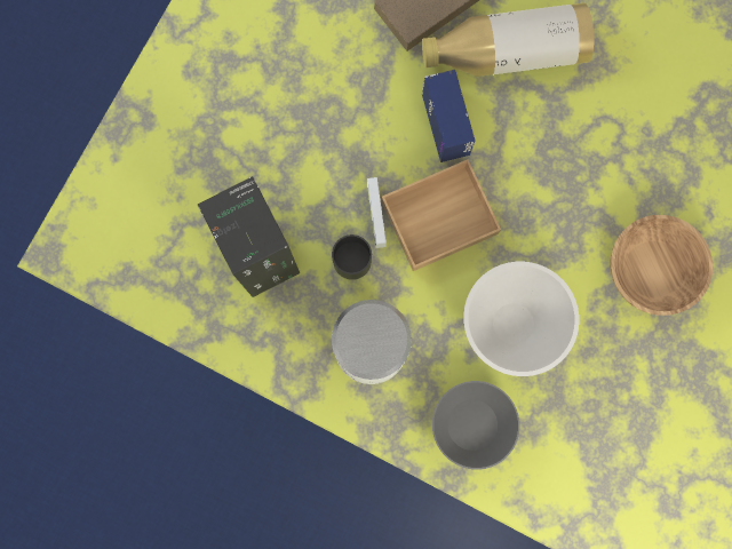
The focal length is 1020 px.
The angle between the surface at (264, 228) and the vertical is 90 degrees.
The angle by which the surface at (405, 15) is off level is 0 degrees.
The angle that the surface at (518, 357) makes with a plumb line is 35 degrees.
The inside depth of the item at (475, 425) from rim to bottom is 3 cm.
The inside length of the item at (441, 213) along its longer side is 9 cm.
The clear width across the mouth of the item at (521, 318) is 10 cm.
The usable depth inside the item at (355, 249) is 3 cm.
